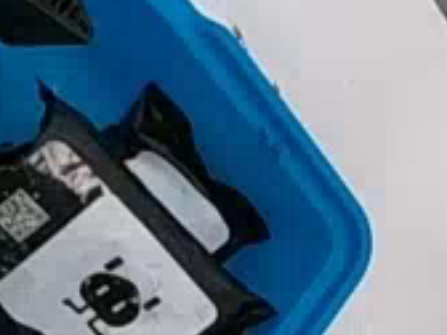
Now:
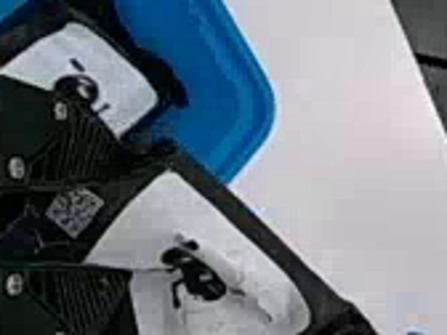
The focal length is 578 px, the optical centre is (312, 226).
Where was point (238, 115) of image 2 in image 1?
[330, 249]
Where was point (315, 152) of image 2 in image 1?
[423, 270]
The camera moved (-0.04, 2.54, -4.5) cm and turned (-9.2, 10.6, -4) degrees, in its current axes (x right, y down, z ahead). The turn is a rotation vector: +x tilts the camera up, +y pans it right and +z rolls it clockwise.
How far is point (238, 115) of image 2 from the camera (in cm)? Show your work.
Match in image 1: (330, 249)
Lens distortion: small
With the camera's turn undone = (330, 249) rotated by (9.2, -10.6, 4) degrees = (224, 153)
Parallax in y = 153 - 115 = 38 px
Pixels from centre = 153 - 226 = -73 px
Depth = (focal length * move down - pixels from centre * move ahead) / parallax = (578 * 2.54 - (-73) * (-4.5)) / 38 = (1468.12 - 328.5) / 38 = 1139.62 / 38 = 30.0 cm
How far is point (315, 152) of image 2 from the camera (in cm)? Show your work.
Match in image 1: (423, 270)
Lens distortion: small
With the camera's turn undone = (423, 270) rotated by (9.2, -10.6, 4) degrees = (315, 181)
Parallax in y = 181 - 152 = 29 px
Pixels from centre = 181 - 226 = -45 px
Depth = (focal length * move down - pixels from centre * move ahead) / parallax = (578 * 2.54 - (-45) * (-4.5)) / 29 = (1468.12 - 202.5) / 29 = 1265.62 / 29 = 43.6 cm
